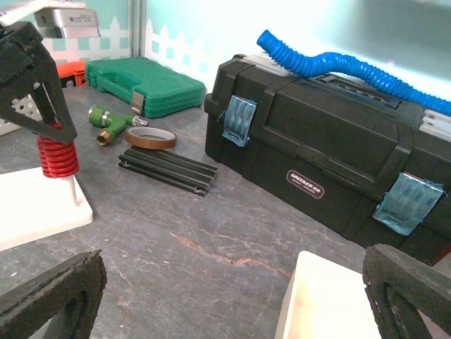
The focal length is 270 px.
to reach the large red spring do the jaws go right? Return a boolean.
False
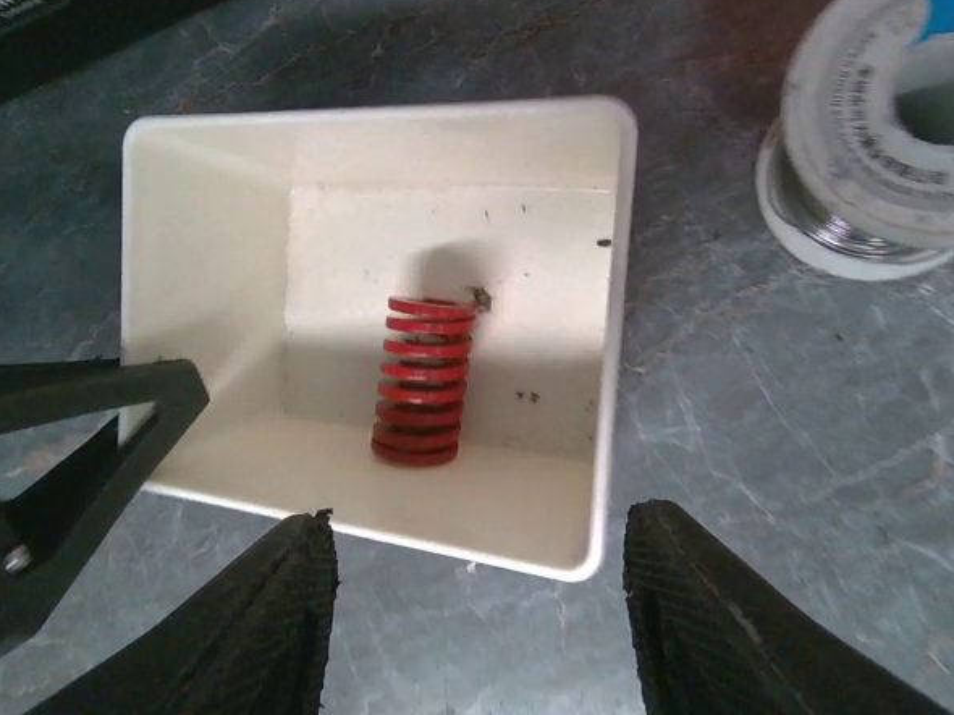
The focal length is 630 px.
to reach the red spring do the jaws go right? Return a boolean.
False
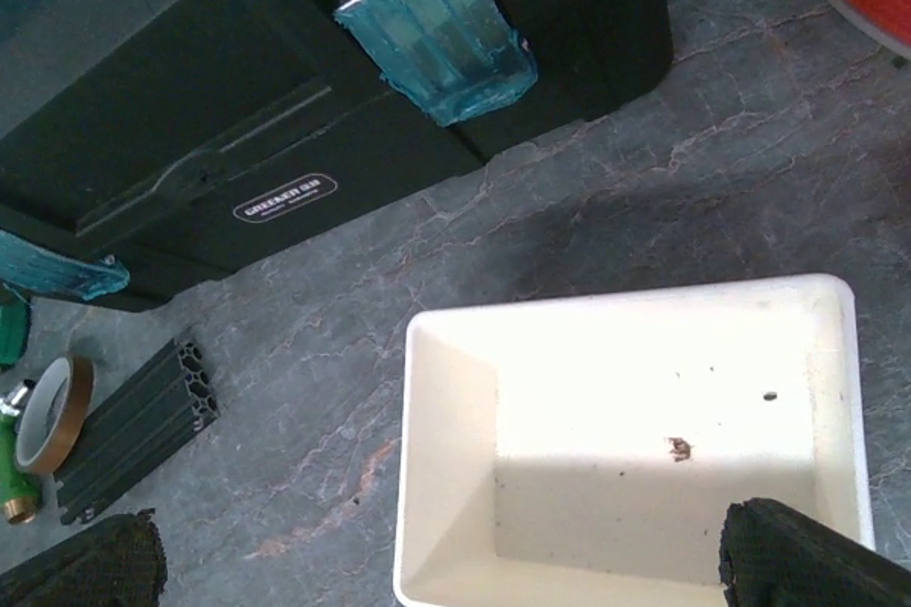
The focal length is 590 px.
to reach the black extrusion at (165, 404) do the jaws go right? Return a boolean.
False
